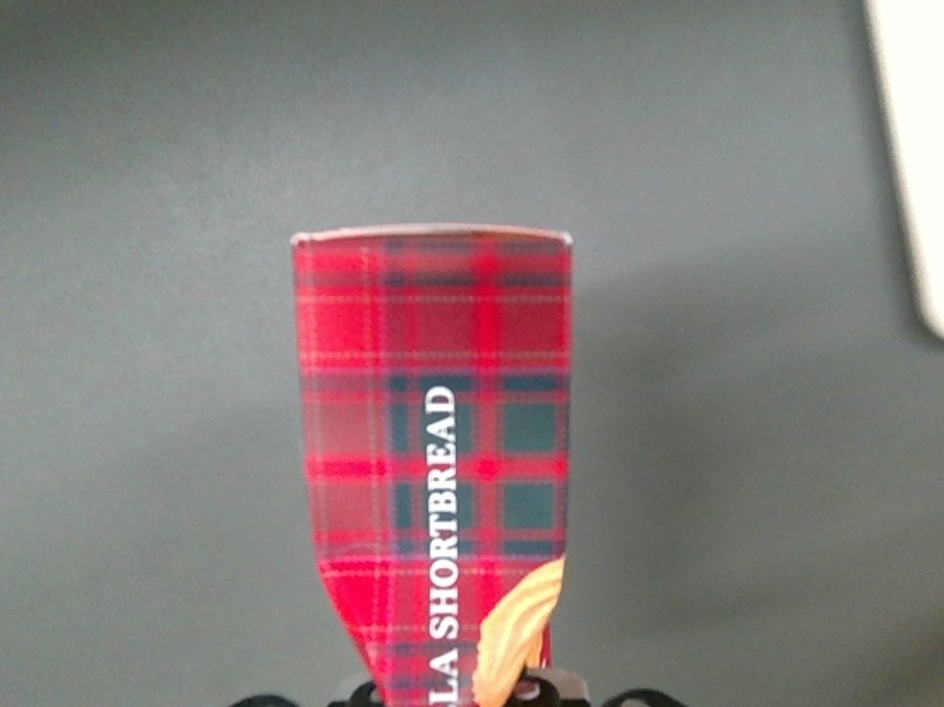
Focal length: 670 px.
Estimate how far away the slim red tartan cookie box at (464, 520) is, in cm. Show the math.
Real size ~ 3.8 cm
Opposite edges: (312, 520), (564, 520)
Apparent size = 564 - 312 = 252 px
Distance = focal length * real size / apparent size = 670 * 3.8 / 252 = 10.1 cm
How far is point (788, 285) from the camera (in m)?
0.39
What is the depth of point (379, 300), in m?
0.10
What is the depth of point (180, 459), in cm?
39.9
